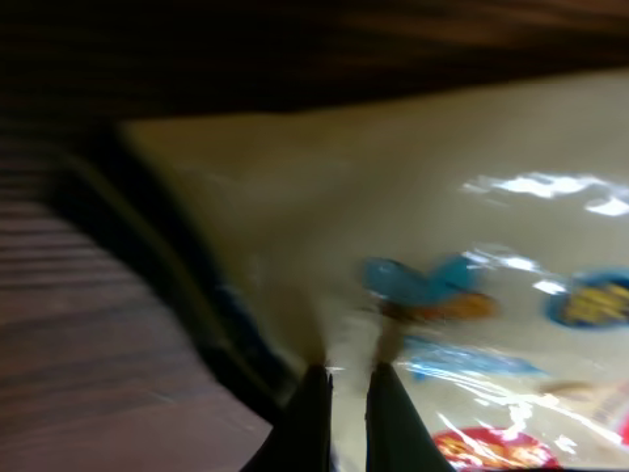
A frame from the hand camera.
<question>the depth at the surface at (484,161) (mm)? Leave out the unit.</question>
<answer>69</answer>
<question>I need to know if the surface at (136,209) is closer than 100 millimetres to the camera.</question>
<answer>Yes</answer>
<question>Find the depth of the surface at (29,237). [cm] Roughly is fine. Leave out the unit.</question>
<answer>7</answer>
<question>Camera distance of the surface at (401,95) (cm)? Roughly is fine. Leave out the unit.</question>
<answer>6</answer>
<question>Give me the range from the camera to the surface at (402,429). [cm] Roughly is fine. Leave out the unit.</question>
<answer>6</answer>
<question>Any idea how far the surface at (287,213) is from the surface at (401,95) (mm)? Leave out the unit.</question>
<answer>26</answer>
